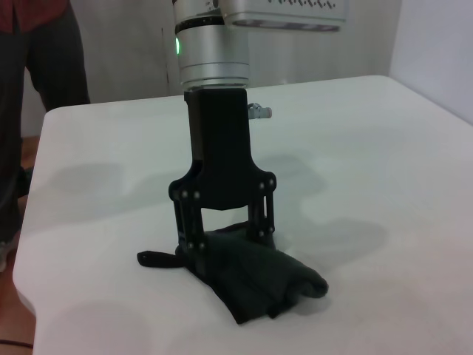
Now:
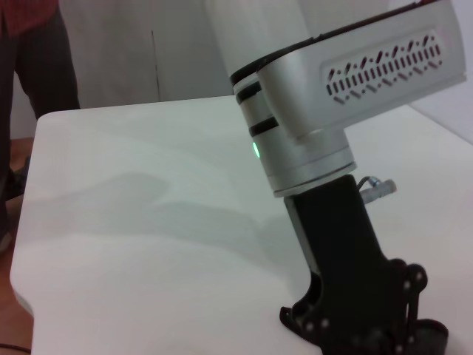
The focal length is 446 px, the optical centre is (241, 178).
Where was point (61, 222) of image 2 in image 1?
[65, 218]
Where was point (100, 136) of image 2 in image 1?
[106, 131]
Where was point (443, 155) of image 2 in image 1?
[461, 152]
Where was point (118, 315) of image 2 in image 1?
[121, 314]
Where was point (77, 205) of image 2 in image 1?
[81, 201]
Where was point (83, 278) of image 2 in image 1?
[85, 275]
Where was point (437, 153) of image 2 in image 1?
[455, 149]
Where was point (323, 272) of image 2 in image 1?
moved
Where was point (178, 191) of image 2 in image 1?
hidden
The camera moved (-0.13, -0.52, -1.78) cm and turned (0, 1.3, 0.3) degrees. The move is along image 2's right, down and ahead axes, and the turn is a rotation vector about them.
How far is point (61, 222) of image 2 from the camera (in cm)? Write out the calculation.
Match in image 1: (65, 218)
Lens distortion: small
With the camera's turn undone = (65, 218) rotated by (0, -1.3, -0.3) degrees = (53, 219)
Parallax in x = 53 - 61 = -8 px, too small to triangulate
Depth: about 47.2 cm
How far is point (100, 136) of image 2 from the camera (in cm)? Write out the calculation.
Match in image 1: (106, 131)
Lens distortion: small
With the camera's turn undone = (106, 131) rotated by (0, -1.3, -0.3) degrees = (95, 131)
Parallax in x = 95 - 100 = -5 px, too small to triangulate
Depth: about 63.8 cm
